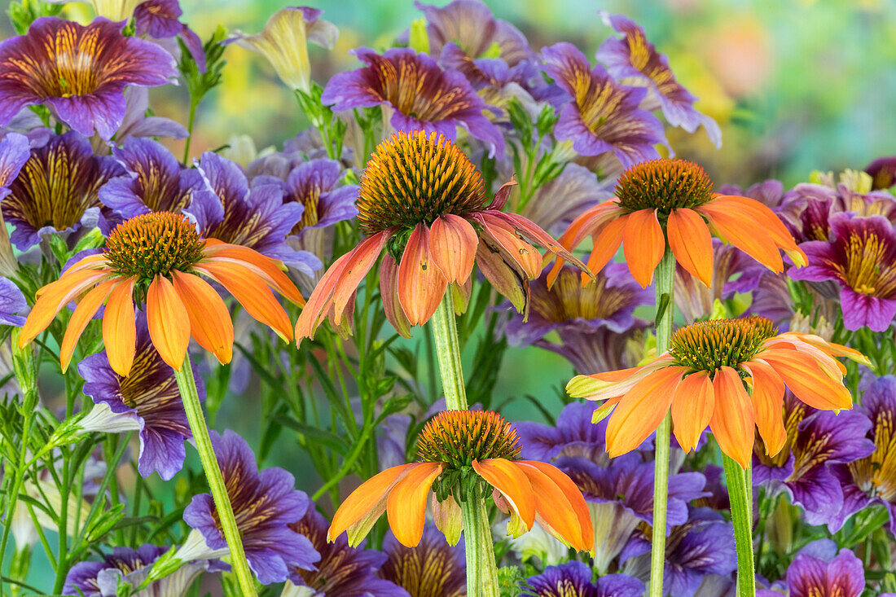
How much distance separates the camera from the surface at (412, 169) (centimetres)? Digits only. 32.4
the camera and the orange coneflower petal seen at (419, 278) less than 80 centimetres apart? Yes.
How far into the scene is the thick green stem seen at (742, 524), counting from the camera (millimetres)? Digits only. 326
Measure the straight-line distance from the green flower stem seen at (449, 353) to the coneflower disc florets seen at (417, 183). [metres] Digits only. 0.047
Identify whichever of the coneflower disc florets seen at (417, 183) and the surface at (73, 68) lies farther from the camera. surface at (73, 68)
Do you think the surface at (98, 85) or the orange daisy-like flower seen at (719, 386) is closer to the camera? orange daisy-like flower seen at (719, 386)
